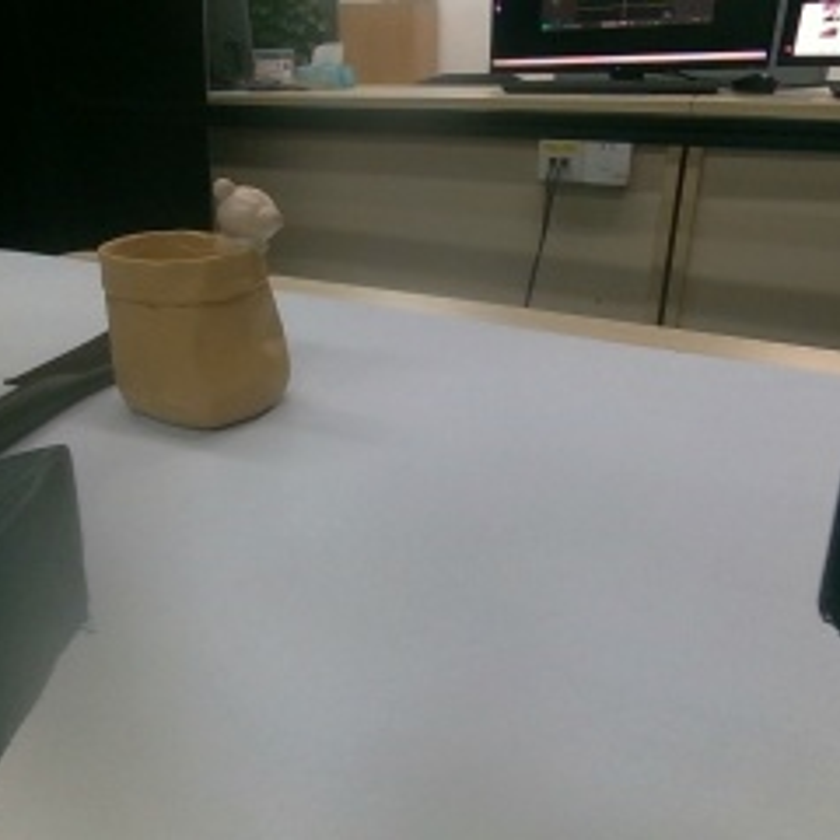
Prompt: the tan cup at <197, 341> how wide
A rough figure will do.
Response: 7 centimeters

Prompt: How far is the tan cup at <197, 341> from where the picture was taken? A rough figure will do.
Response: 33 centimeters

